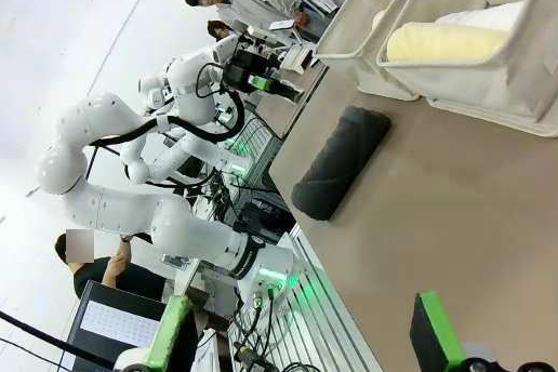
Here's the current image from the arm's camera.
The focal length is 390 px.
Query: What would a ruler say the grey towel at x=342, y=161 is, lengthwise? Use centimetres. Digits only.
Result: 21.3
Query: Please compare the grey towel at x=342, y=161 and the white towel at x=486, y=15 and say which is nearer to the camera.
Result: white towel
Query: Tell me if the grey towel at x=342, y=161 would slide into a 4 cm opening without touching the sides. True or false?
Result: false
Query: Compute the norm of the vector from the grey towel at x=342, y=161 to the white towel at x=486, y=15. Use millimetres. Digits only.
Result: 336
